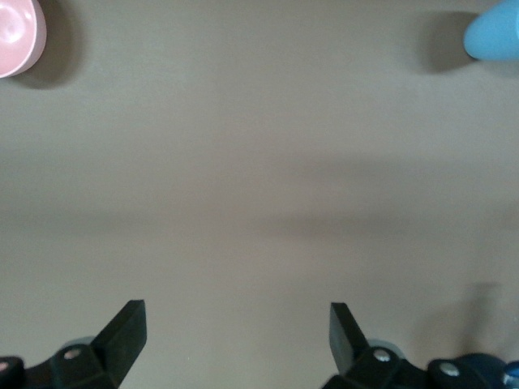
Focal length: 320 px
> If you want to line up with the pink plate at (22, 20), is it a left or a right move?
Left for the pink plate at (22, 20).
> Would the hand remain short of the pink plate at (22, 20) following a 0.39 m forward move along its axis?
no
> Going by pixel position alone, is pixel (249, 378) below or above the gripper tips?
In the 2D image, pixel (249, 378) is below the gripper tips.
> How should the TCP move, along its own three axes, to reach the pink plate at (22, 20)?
Go 0.279 m left, 0.247 m up and 0.250 m forward.
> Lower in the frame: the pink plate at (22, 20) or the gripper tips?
In the frame, the gripper tips appear lower than the pink plate at (22, 20).
